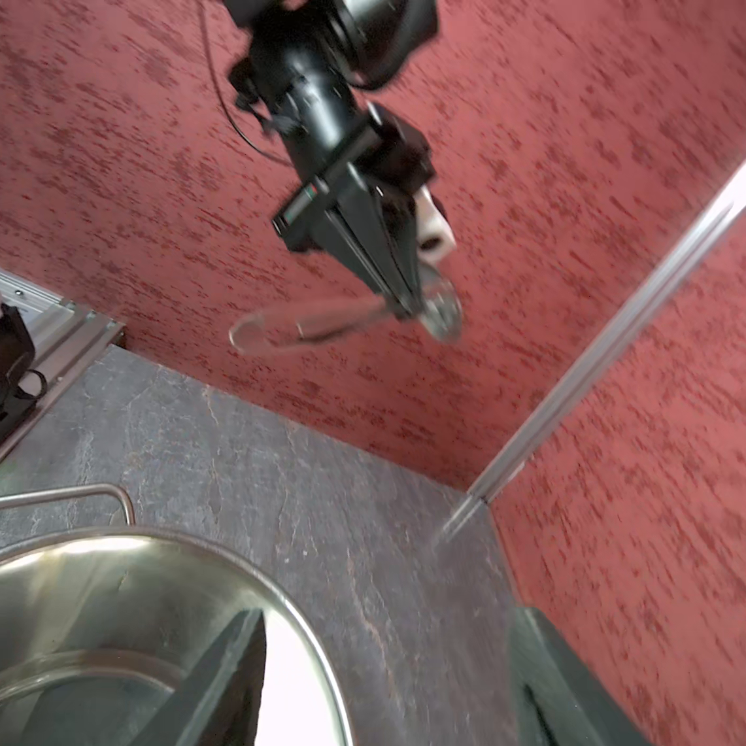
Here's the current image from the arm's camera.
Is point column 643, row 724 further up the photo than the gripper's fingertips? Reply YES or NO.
NO.
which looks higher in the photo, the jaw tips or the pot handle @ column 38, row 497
In the photo, the pot handle @ column 38, row 497 appears higher than the jaw tips.
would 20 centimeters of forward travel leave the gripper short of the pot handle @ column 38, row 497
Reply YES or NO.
NO
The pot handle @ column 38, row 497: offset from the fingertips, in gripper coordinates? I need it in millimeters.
Shift 208 millimeters left, 87 millimeters down and 144 millimeters forward.
